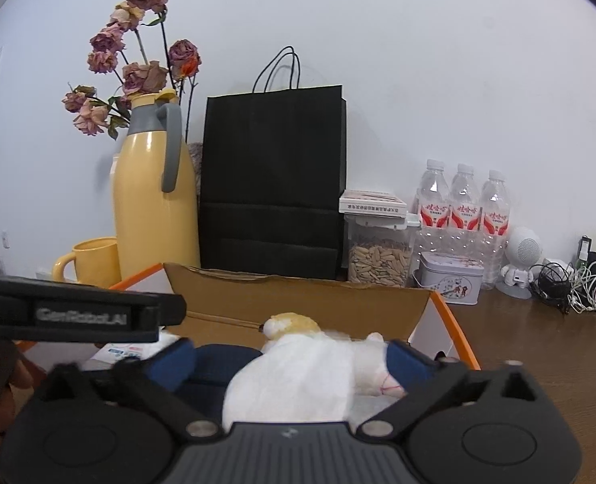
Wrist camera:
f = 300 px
In this image, the depth of pixel (288, 299) is roughly 331 millimetres.
A straight line from pixel (368, 383) to pixel (449, 164) would be 473 millimetres long.
Comparing how far pixel (68, 384) and pixel (358, 121) are from the camera, the farther is pixel (358, 121).
Pixel (437, 106) is at a depth of 494 millimetres.
